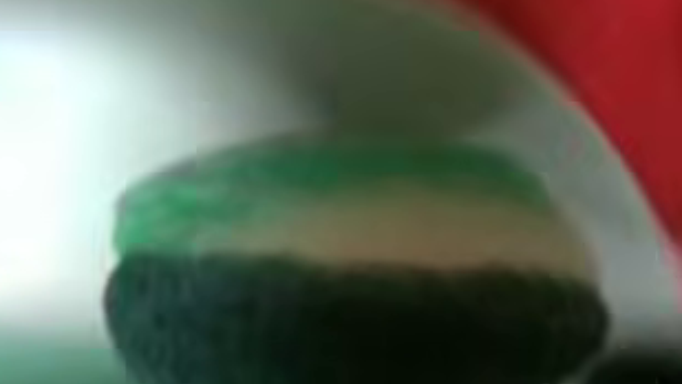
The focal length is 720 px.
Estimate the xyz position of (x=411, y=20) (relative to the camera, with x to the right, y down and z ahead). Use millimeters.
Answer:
(10, -23, 98)

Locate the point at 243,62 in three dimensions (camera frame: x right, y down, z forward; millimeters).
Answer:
(-12, -16, 88)

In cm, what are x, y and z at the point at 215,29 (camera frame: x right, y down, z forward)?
(-1.5, -1.9, 8.5)

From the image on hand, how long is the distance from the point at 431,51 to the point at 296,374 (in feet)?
0.16

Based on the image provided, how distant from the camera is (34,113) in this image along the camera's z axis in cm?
7.8

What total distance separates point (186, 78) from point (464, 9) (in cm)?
4.1

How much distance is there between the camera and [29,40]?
7.6 centimetres

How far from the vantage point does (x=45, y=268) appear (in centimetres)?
8.4

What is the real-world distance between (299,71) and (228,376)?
0.04m

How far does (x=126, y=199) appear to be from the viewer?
8.5 cm

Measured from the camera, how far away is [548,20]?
108 mm

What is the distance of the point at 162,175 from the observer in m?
0.09

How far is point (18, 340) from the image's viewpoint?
0.09m

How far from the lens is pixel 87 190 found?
0.271 feet

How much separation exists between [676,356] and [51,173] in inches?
3.62

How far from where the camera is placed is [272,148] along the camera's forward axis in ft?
0.30
